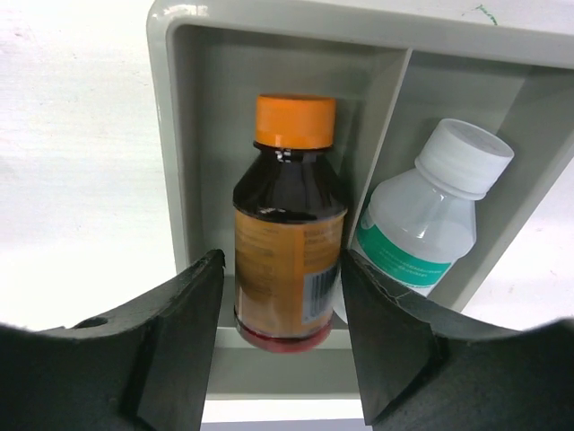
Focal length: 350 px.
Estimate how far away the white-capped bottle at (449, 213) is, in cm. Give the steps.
Actual size: about 3.9 cm
Endpoints: (405, 171), (475, 238)
Apparent size = sqrt((475 - 405)^2 + (238 - 171)^2) = 97 px
Distance = focal length * actual size / apparent size = 350 * 3.9 / 97 = 14.1 cm
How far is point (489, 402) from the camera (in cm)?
5.0
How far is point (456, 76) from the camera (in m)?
0.14
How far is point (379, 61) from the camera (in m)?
0.12
